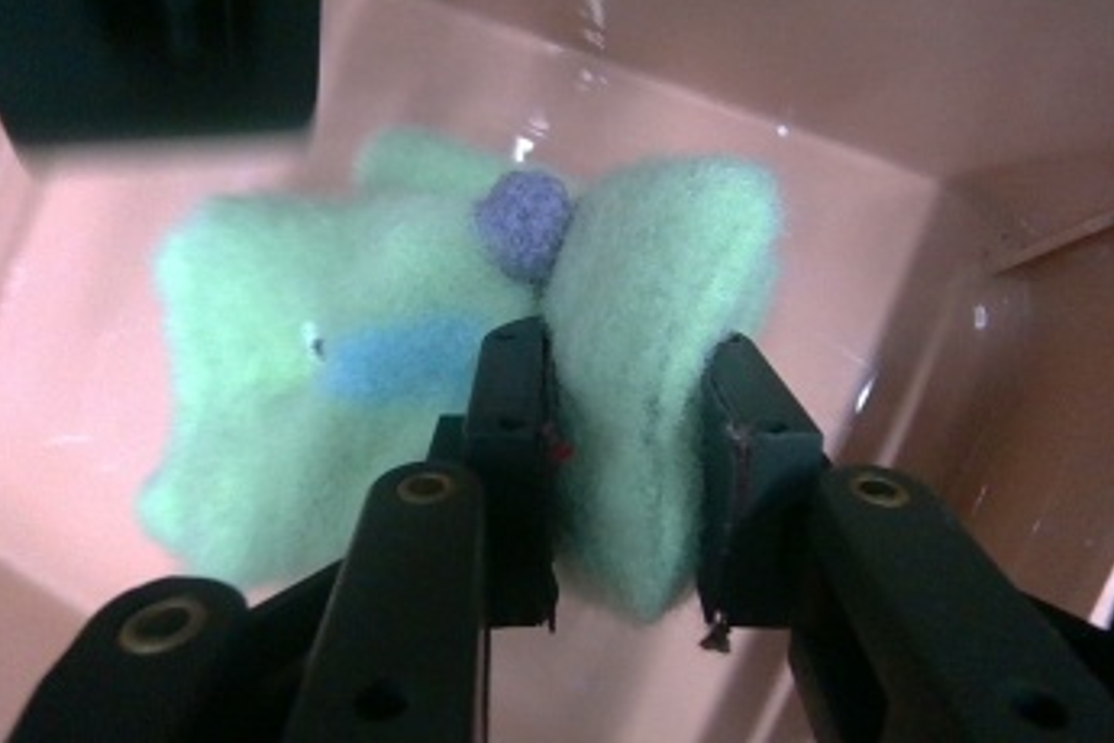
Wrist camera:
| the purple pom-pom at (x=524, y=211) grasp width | 1.2 cm |
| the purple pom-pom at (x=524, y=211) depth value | 9.5 cm |
